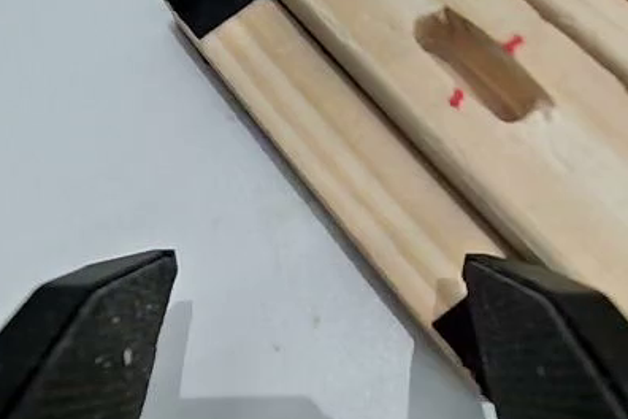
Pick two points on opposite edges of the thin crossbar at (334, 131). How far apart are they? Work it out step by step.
Real size ≈ 2.9 cm
Endpoints: (292, 169), (367, 103)
Apparent size = √((367 − 292)² + (169 − 103)²) = 100 px
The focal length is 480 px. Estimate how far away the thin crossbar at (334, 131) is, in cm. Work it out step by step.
Distance = focal length × real size / apparent size = 480 × 2.9 / 100 = 13.9 cm
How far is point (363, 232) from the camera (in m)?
0.124
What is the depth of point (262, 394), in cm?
12.4
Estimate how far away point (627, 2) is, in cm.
13.1
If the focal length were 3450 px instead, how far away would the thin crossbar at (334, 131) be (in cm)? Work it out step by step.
Distance = focal length × real size / apparent size = 3450 × 2.9 / 100 = 100.0 cm
